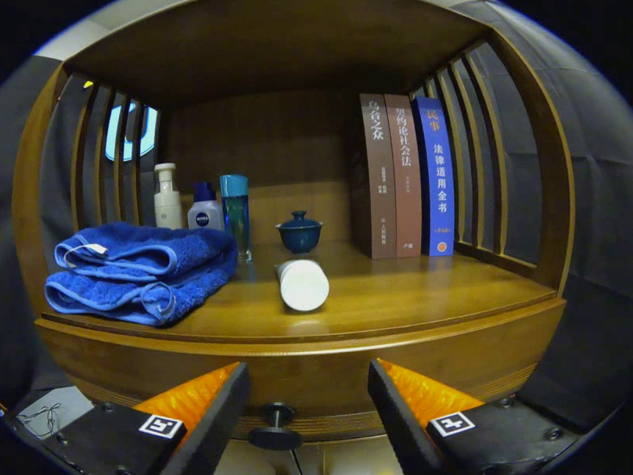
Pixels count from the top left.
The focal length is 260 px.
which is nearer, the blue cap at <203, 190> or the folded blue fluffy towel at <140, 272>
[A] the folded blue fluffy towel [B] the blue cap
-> [A]
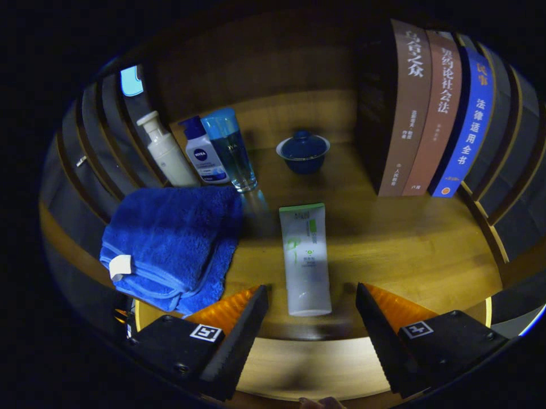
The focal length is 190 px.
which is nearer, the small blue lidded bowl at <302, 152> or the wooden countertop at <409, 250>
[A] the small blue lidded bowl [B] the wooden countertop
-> [B]
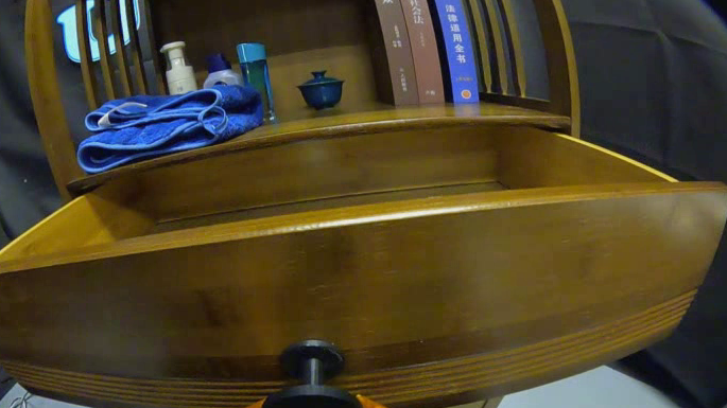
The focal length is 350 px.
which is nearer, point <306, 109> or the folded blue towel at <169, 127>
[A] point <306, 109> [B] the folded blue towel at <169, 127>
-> [B]
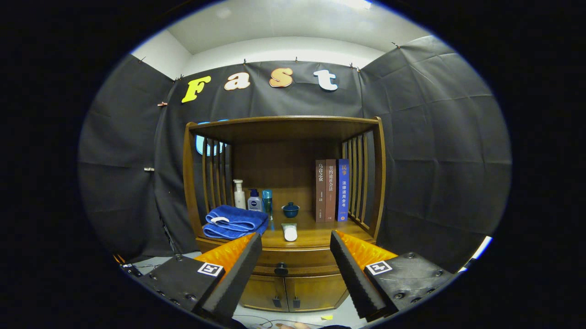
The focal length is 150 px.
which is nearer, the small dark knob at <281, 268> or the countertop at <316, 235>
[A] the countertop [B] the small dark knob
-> [B]
